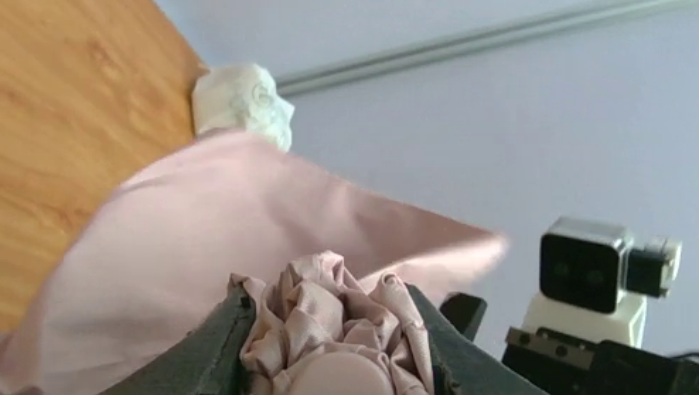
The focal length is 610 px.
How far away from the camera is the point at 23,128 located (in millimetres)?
467

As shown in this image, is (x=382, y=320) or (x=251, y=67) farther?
(x=251, y=67)

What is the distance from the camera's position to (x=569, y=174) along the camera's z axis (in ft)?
2.902

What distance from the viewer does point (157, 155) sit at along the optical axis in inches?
27.21

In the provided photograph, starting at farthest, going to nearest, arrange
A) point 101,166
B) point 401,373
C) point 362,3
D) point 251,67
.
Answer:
1. point 362,3
2. point 251,67
3. point 101,166
4. point 401,373

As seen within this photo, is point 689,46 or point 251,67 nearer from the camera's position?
point 251,67

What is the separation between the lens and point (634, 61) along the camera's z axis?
3.018 feet

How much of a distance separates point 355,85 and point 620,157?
1.375 ft

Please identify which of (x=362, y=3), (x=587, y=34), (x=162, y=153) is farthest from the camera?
(x=587, y=34)

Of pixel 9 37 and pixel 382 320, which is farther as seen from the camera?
pixel 9 37

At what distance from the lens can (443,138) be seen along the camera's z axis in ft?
3.113

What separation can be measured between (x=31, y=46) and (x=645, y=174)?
2.526 ft

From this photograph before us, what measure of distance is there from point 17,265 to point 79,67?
0.717 feet

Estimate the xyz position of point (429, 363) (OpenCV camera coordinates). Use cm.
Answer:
(1.3, 2.7, 9.8)

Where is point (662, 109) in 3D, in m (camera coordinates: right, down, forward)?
(0.448, -0.125, 0.885)

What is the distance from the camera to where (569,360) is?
30.0cm

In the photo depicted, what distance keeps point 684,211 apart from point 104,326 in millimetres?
827

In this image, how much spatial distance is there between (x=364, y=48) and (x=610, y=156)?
1.331 ft

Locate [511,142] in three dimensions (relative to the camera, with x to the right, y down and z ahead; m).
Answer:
(0.241, -0.082, 0.921)

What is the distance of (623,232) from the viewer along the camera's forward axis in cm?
30.8

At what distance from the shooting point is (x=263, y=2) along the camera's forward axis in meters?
0.836

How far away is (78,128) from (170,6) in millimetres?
327

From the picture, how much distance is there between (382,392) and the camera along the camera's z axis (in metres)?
0.091
